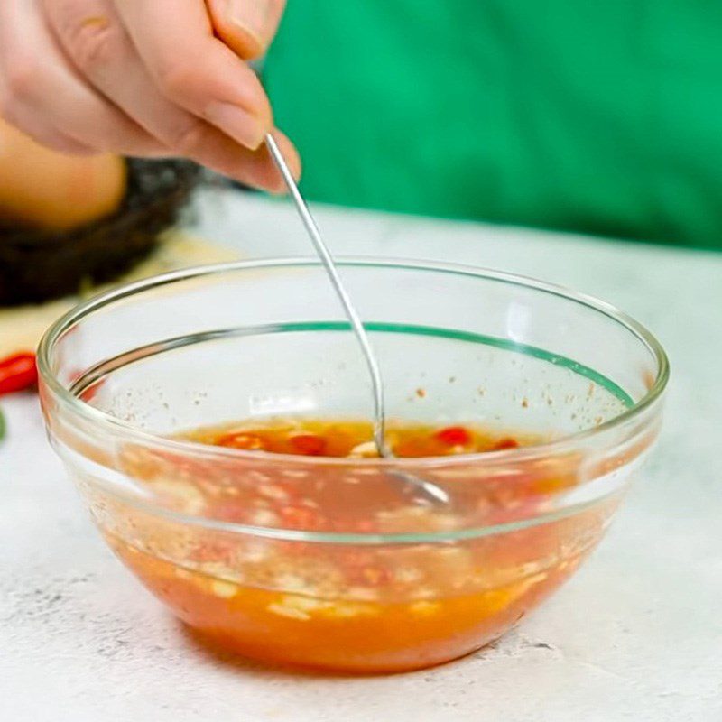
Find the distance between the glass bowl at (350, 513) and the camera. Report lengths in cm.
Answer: 43.1 cm
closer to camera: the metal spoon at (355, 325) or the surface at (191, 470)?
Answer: the surface at (191, 470)
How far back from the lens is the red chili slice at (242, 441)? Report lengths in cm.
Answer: 53.5 cm
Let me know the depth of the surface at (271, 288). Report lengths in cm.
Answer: 57.7 cm
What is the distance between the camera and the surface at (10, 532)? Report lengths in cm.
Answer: 54.3 cm
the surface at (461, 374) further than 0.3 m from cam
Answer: yes
